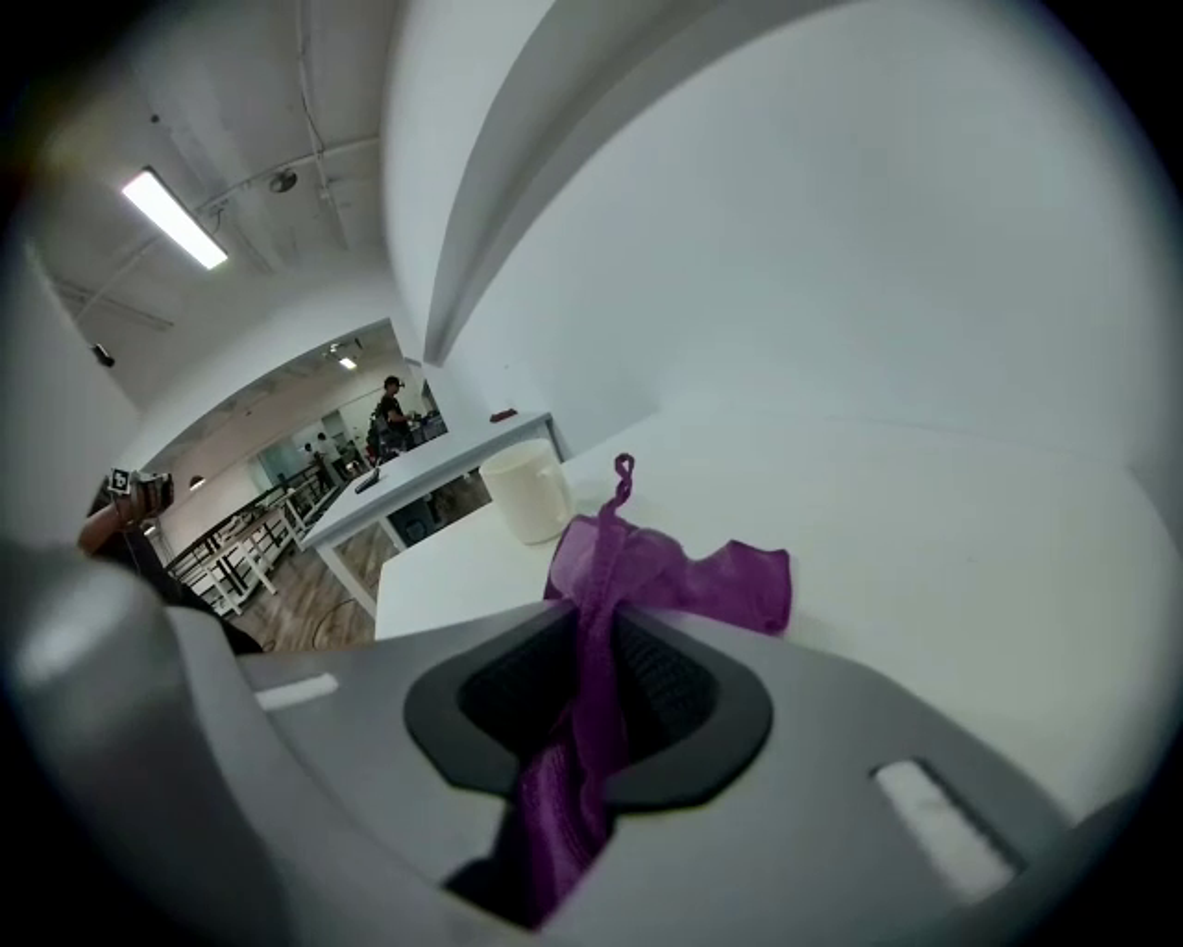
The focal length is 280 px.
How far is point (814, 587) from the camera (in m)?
0.150
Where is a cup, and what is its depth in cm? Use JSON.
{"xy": [524, 478], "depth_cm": 25.5}
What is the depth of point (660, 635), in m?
0.079
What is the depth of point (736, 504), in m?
0.255
